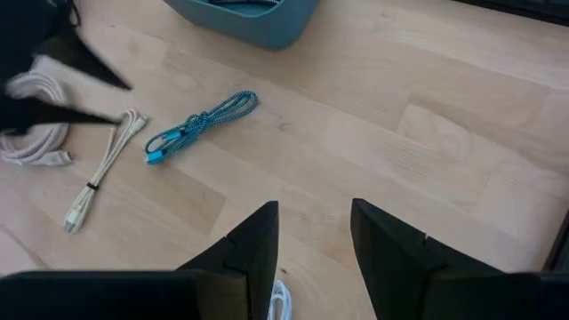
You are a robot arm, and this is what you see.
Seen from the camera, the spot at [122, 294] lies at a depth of 3.5 centimetres.
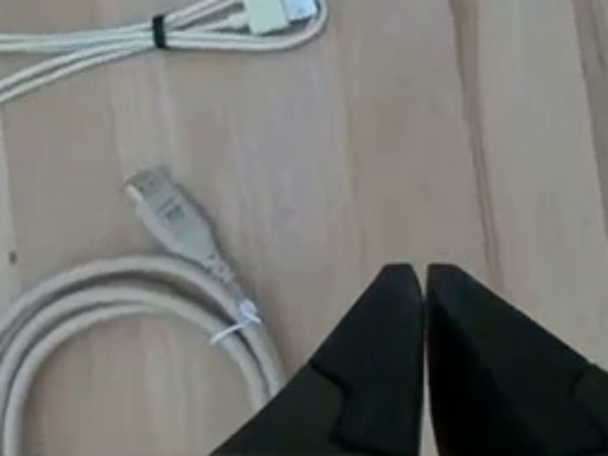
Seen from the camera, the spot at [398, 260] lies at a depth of 30.8 centimetres.
